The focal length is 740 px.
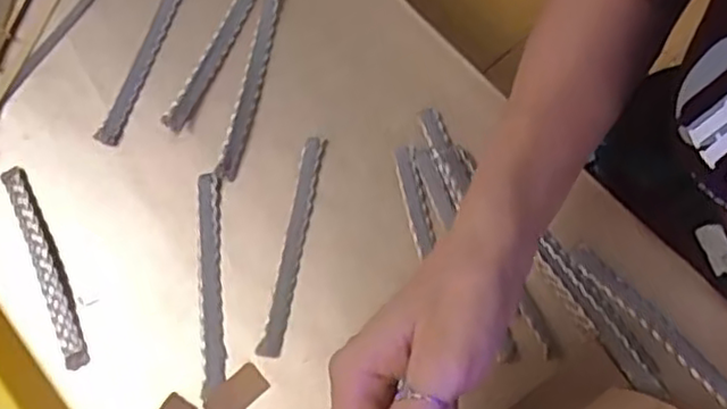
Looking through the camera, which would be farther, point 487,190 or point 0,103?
point 0,103

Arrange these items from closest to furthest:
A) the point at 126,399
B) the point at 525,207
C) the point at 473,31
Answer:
the point at 525,207, the point at 126,399, the point at 473,31

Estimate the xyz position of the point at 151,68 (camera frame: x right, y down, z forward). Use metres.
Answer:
(-0.144, -0.092, 0.504)

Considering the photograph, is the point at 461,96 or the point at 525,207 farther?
the point at 461,96

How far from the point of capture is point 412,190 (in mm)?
468

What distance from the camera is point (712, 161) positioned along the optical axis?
30.1 centimetres

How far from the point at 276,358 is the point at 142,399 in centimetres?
8.3

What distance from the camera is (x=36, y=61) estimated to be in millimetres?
511

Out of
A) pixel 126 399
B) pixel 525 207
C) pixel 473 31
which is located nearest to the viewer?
pixel 525 207

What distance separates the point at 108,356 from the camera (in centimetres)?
44.9

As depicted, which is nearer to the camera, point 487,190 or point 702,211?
point 487,190

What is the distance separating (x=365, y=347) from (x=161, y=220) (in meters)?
0.22

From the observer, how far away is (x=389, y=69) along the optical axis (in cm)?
48.8

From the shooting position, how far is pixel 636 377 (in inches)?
16.61

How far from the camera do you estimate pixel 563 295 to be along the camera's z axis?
17.11 inches

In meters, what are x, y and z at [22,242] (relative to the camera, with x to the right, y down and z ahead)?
(-0.217, 0.024, 0.471)

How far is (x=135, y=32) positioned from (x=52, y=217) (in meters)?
0.14

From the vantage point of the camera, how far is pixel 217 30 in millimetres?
507

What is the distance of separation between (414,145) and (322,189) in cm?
6.5

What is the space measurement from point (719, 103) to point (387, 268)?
0.22 metres

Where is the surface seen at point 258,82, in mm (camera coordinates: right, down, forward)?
(-70, -81, 494)

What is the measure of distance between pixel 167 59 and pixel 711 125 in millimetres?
351

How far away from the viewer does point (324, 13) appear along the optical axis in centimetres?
50.2
